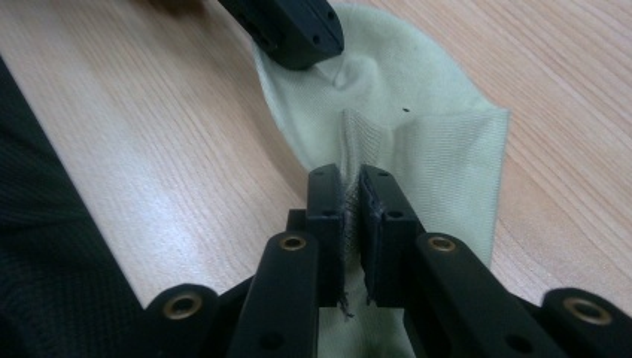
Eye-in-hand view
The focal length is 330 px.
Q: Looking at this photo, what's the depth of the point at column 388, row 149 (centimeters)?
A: ~10.0 centimetres
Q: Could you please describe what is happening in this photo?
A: A black gripper with two jaws is pinching a folded piece of pale fabric that lies on a wooden surface. Another black mechanical part reaches in from the top and touches or overlaps the fabric's edge. A dark material is visible along the left side.
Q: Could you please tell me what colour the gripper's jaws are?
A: Black.
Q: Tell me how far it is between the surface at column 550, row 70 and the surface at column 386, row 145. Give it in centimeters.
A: ~9.3 centimetres
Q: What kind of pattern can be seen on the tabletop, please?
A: The tabletop has a wood-grain pattern of fine streaks.
